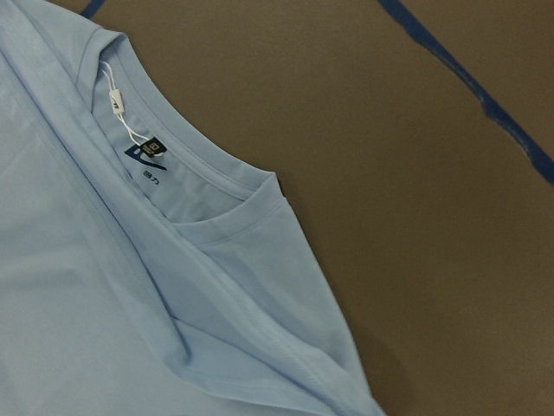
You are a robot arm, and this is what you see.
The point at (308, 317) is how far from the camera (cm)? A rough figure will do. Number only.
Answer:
27
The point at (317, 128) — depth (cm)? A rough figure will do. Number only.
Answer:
27
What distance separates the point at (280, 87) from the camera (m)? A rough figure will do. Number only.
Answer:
0.28
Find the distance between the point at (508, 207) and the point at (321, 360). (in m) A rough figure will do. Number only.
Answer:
0.15
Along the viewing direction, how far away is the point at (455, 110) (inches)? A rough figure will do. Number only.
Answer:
10
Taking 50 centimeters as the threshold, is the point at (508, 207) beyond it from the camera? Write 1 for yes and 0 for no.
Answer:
0
